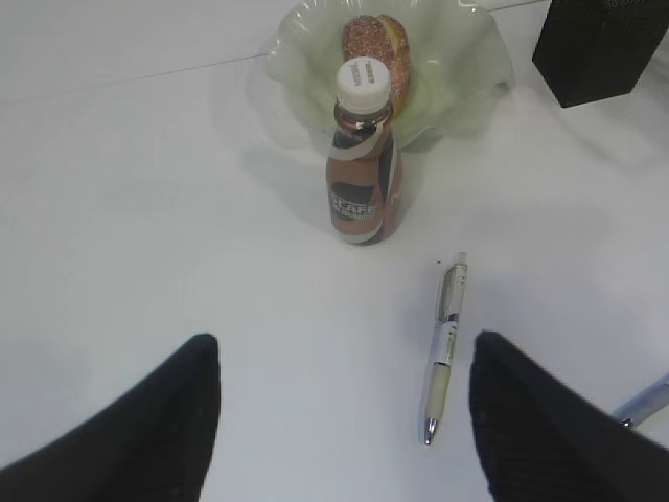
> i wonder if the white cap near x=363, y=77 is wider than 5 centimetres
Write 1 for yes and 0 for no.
0
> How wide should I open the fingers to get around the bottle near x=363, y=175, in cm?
4.7 centimetres
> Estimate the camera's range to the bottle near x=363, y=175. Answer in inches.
13.6 inches
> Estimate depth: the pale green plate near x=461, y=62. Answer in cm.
49.8 centimetres
